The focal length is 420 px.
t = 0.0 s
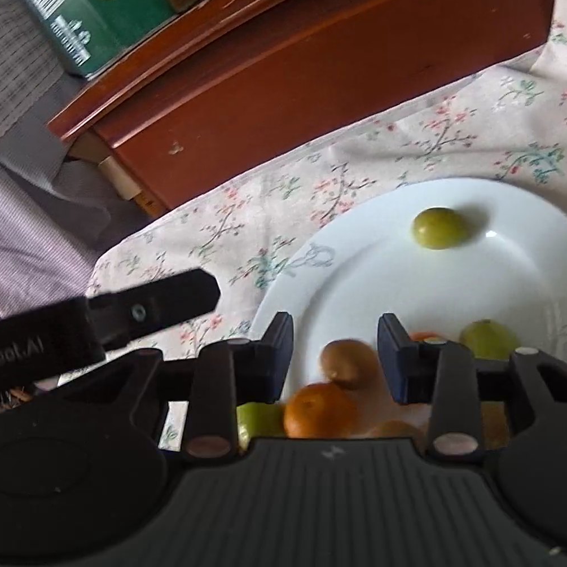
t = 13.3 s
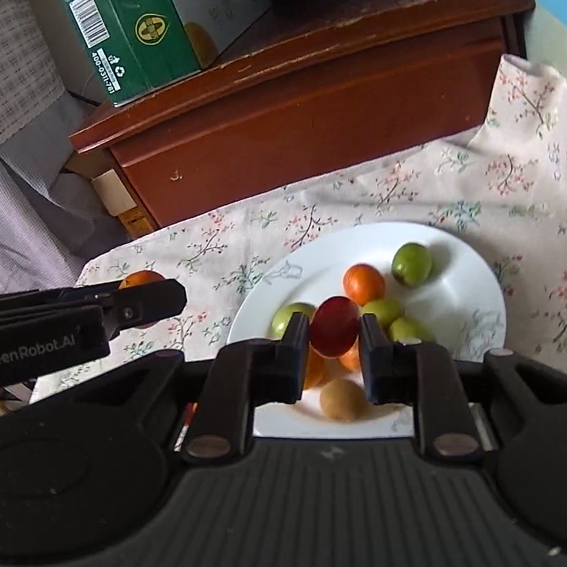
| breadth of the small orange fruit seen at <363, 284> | 1.2 inches |
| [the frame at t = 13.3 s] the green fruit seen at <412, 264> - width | 1.2 inches |
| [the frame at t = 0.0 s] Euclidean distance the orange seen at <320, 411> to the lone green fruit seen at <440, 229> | 4.8 inches |
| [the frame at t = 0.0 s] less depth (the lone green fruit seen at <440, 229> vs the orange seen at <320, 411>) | the orange |
